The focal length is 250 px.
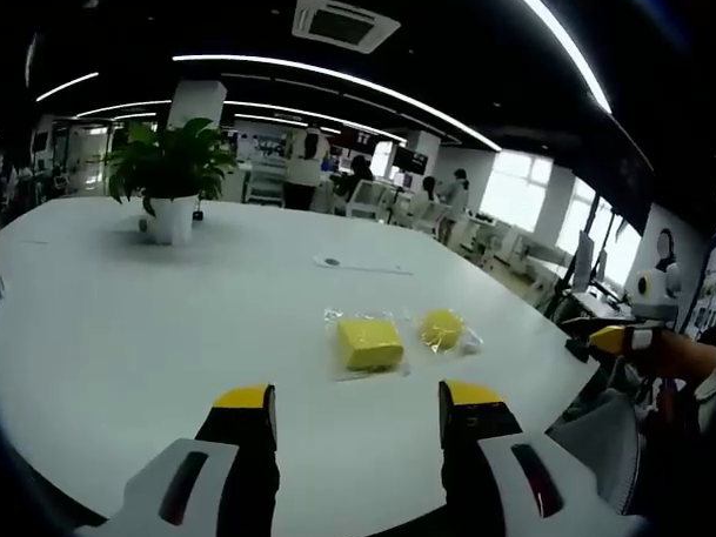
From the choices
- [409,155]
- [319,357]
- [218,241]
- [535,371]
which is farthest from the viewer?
[409,155]

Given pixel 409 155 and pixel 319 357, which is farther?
pixel 409 155

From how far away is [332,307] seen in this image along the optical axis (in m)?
0.48

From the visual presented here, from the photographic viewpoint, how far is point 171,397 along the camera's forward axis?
19.9cm

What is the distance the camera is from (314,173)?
2.78 m

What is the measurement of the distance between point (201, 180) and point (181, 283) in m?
0.28

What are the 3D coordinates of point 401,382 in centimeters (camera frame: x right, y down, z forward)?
(6.4, 16.8, 33.7)

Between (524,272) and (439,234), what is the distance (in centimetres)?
209.5

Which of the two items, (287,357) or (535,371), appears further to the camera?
(535,371)

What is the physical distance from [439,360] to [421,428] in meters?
0.16

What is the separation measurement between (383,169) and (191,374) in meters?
7.31

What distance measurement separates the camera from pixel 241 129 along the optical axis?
195.92 inches

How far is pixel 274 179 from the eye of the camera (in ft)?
9.78

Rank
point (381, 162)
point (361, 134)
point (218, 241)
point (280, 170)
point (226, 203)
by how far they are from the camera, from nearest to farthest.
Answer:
point (218, 241) → point (226, 203) → point (280, 170) → point (361, 134) → point (381, 162)

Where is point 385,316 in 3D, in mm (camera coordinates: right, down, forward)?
(54, 97, 494)

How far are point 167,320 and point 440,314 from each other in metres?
0.49

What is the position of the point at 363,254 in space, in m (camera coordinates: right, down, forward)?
(0.019, -0.046, 0.809)

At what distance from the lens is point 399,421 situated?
26.9cm

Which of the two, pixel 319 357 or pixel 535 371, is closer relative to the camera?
pixel 319 357

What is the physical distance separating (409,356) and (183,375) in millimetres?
347

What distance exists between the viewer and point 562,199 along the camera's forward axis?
3549 millimetres

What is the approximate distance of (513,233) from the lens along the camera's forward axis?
432.3 cm

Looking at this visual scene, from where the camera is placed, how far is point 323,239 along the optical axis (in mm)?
847
